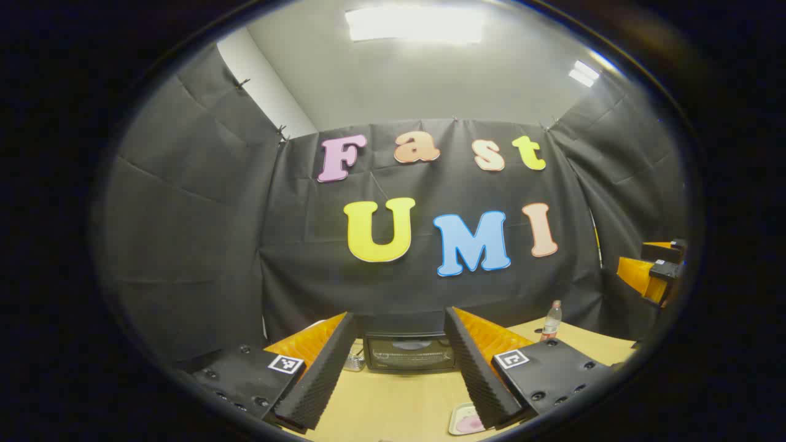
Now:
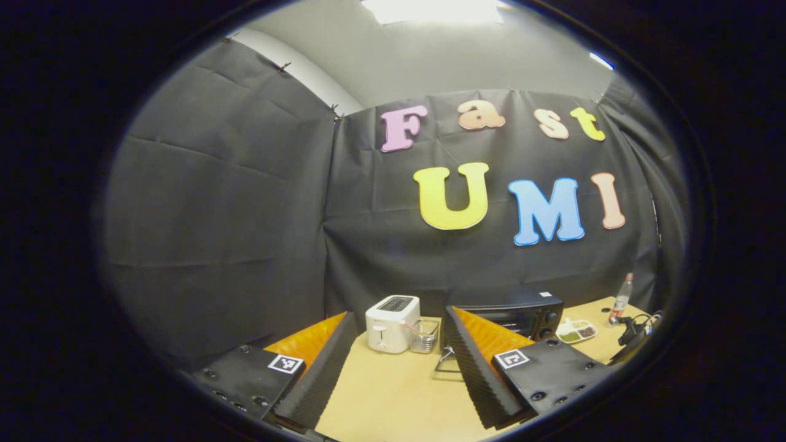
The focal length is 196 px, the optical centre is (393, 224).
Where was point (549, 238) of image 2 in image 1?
[473, 269]
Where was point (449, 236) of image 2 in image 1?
[376, 267]
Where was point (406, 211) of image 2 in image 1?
[335, 242]
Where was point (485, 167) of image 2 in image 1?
[412, 202]
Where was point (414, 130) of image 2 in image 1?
[350, 161]
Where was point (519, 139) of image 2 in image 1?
[450, 173]
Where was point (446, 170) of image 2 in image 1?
[374, 205]
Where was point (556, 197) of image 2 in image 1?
[481, 231]
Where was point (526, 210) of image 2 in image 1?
[450, 243]
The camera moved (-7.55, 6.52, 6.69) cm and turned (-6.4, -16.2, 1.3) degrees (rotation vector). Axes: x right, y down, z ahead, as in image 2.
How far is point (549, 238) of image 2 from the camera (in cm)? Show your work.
In image 1: (473, 269)
Lens distortion: too large to triangulate
Depth ≈ 64.4 cm
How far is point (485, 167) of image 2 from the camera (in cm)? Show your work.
In image 1: (412, 202)
Lens distortion: too large to triangulate
Depth ≈ 80.4 cm
